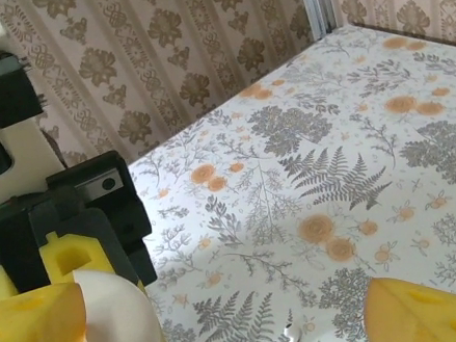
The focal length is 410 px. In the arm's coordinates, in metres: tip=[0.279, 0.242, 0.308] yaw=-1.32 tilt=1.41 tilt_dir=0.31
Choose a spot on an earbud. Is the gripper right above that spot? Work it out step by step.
Earbud: at (293, 333)
Where the gripper would land: below the image
Offset right in the image ~ -0.034 m
Offset up in the image ~ 0.153 m
Image right, in the arm's axes = (cos(yaw), sin(yaw)) = (cos(-1.32), sin(-1.32)) = (0.248, -0.969)
Image up, in the arm's axes = (-sin(yaw), cos(yaw)) = (0.969, 0.248)
Move = offset right * image right + offset up * image up = -0.034 * (0.248, -0.969) + 0.153 * (0.969, 0.248) = (0.140, 0.071) m
New position = tip + move = (0.279, 0.242) + (0.140, 0.071) = (0.419, 0.313) m
Distance to move = sqrt(0.140**2 + 0.071**2) = 0.157 m
Lined up (within 0.02 m)? 0.157 >= 0.02, so no
